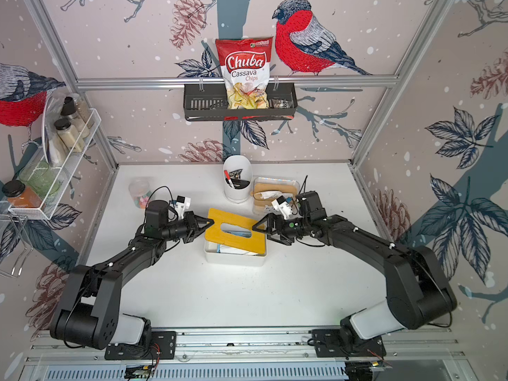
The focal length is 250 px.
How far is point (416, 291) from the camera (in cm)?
44.7
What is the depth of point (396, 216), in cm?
100.0
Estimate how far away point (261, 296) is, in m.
0.850
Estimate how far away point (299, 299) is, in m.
0.832
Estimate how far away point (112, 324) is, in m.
0.461
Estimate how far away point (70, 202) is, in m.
0.954
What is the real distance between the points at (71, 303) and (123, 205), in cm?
66.7
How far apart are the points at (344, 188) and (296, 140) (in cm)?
30.9
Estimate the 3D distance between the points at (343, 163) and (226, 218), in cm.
74.6
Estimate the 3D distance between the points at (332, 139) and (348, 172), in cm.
17.6
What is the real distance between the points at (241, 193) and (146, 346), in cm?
60.2
